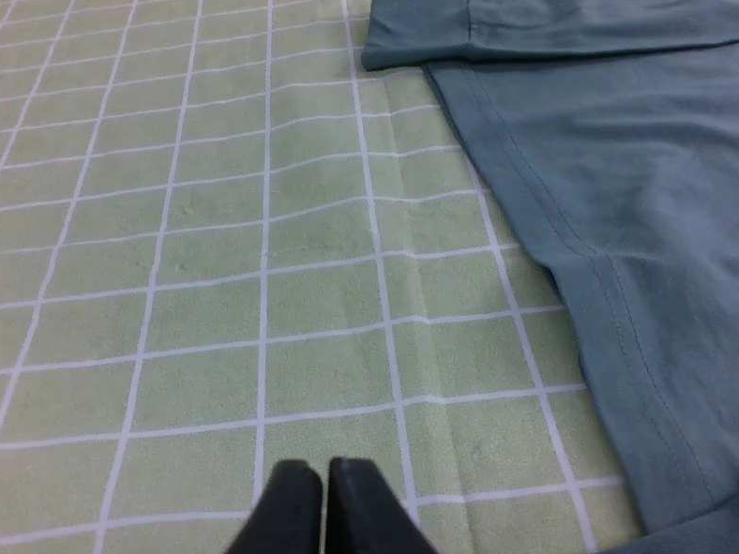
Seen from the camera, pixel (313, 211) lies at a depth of 36.5 centimeters.
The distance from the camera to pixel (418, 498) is 25.0 centimeters.
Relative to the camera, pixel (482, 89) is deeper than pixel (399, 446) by 16.0 centimeters.
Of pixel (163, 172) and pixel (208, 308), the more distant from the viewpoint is pixel (163, 172).
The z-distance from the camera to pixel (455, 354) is 29.3 centimeters.
